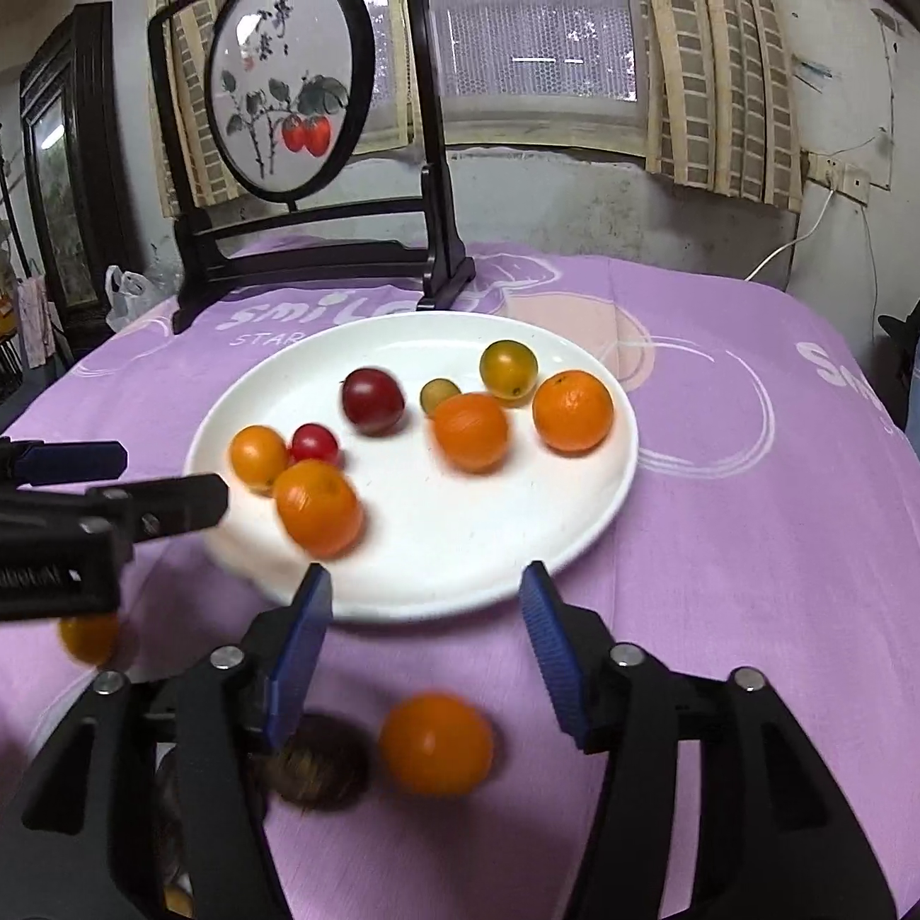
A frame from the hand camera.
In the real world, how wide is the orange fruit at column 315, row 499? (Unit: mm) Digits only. 37
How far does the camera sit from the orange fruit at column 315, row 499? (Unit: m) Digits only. 0.191
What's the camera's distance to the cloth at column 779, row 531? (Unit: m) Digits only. 0.175
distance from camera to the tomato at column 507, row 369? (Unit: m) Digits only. 0.262
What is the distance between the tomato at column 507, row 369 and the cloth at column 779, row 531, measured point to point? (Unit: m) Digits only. 0.189
